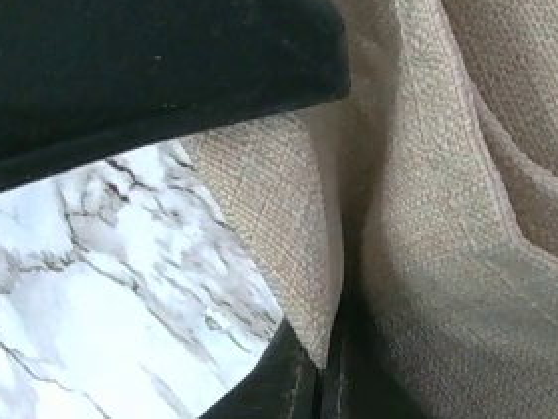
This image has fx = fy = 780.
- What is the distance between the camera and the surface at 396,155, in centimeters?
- about 11.2 centimeters
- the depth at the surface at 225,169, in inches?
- about 4.3 inches
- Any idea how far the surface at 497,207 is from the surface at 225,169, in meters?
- about 0.037 meters
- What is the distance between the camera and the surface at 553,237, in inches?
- about 4.1 inches
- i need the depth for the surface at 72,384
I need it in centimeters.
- about 22.6 centimeters
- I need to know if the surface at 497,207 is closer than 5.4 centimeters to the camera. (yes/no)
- no
